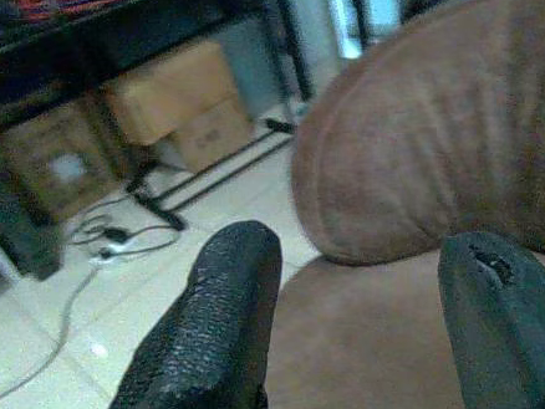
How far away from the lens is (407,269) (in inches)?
27.95

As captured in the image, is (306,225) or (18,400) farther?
(18,400)

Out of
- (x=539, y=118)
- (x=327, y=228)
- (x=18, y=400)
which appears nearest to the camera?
(x=539, y=118)

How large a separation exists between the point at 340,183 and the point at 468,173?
176 millimetres

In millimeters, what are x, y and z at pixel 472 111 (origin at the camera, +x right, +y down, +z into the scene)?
(264, -124, 649)

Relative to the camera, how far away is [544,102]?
59.4cm

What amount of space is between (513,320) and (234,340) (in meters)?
0.037

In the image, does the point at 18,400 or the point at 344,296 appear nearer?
the point at 344,296

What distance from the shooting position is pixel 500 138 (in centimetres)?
64.1

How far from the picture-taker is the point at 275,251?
100 mm

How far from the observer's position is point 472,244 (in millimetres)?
88

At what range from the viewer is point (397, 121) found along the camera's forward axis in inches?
26.50

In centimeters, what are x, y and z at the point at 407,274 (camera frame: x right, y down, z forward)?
(19.0, 9.8, 69.8)

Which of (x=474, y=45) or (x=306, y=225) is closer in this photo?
(x=474, y=45)

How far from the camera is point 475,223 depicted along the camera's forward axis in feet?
2.292

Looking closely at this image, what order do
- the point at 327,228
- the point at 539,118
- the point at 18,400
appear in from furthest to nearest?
the point at 18,400 > the point at 327,228 > the point at 539,118

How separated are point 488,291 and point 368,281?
2.130 feet

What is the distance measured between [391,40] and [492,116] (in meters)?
0.178

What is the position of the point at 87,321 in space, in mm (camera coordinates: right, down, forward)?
(-506, 323, 1444)

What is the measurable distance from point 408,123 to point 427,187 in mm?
93

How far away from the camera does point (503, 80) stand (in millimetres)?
625

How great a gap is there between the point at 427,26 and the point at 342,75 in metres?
0.133

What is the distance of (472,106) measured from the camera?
2.126ft
